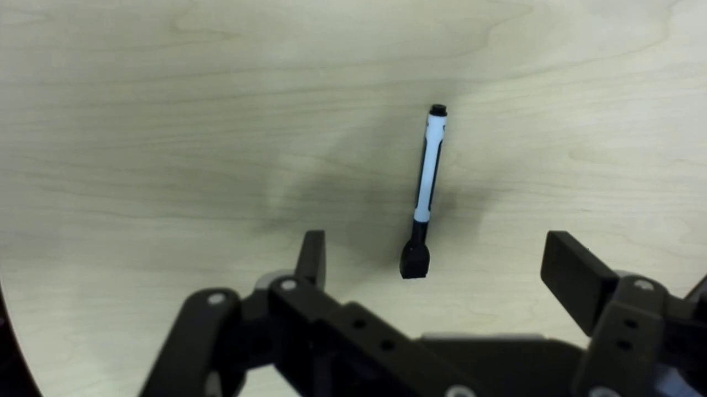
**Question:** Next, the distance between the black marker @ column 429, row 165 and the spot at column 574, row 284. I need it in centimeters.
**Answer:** Roughly 12.1 cm

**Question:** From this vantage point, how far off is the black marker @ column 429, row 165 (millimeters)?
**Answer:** Roughly 243 mm

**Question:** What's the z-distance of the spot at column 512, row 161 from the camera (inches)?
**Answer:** Roughly 10.9 in

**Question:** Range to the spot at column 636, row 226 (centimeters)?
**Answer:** Roughly 33.0 cm

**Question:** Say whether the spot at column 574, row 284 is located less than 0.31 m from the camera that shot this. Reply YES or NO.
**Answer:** YES

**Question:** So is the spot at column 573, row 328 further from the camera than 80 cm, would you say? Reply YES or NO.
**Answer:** NO

